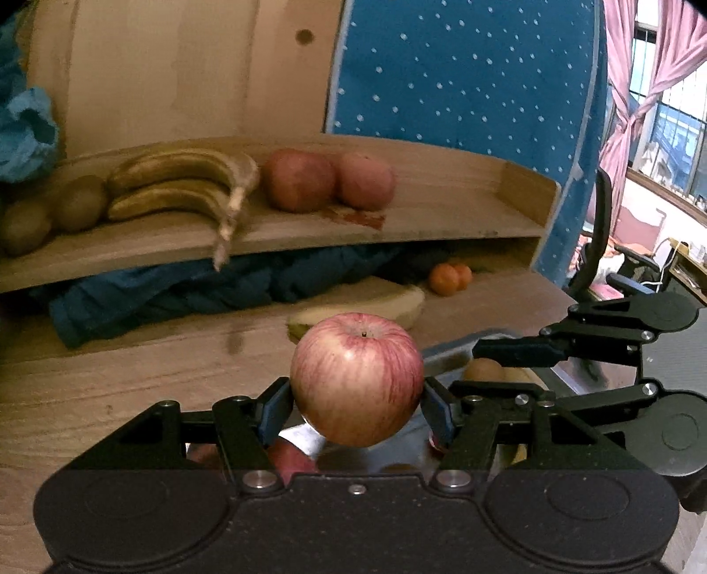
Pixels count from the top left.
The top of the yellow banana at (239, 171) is 12.2 cm above the table.
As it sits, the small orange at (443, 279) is 2.8 cm tall.
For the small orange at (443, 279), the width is 3.3 cm.
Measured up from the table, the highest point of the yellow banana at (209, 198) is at 9.5 cm.
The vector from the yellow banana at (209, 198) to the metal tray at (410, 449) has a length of 24.7 cm.
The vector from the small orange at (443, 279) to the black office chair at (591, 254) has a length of 75.5 cm.
